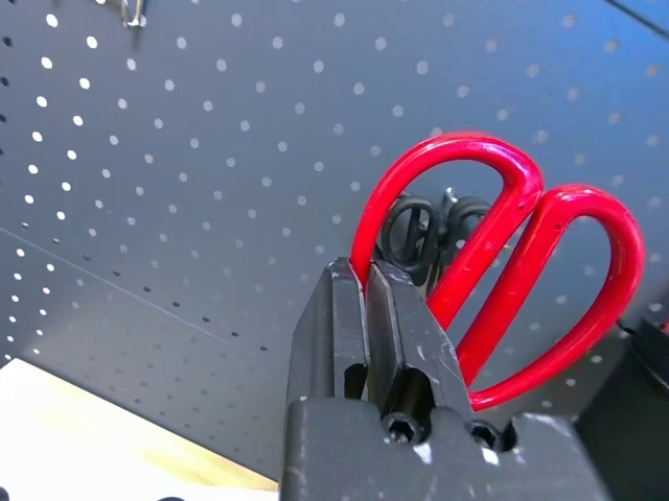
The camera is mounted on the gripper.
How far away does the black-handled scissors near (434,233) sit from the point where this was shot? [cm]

20.5 cm.

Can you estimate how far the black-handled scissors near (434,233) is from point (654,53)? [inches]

5.1 in.

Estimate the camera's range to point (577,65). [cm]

19.4 cm.

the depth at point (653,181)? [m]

0.211 m.

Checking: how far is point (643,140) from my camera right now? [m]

0.204 m.

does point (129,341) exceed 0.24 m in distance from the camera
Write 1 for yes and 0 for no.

1

